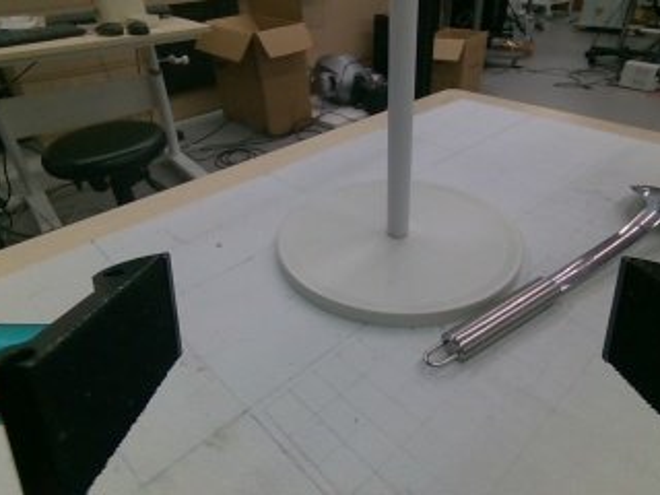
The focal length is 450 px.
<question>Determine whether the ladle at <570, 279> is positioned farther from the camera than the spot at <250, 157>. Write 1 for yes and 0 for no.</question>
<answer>0</answer>
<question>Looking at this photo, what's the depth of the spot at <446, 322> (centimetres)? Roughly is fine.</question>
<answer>In this image, the depth of the spot at <446, 322> is roughly 31 cm.</answer>
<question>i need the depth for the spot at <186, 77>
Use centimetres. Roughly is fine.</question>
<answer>The spot at <186, 77> lies at roughly 253 cm from the camera.</answer>
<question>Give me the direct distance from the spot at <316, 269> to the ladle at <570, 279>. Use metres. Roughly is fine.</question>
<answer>Taking depth into account, the spot at <316, 269> and the ladle at <570, 279> are 0.20 m apart.</answer>
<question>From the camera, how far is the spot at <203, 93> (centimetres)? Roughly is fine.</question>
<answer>In camera coordinates, the spot at <203, 93> has a depth of 263 cm.</answer>
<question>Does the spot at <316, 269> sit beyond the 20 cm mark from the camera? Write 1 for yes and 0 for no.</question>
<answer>1</answer>
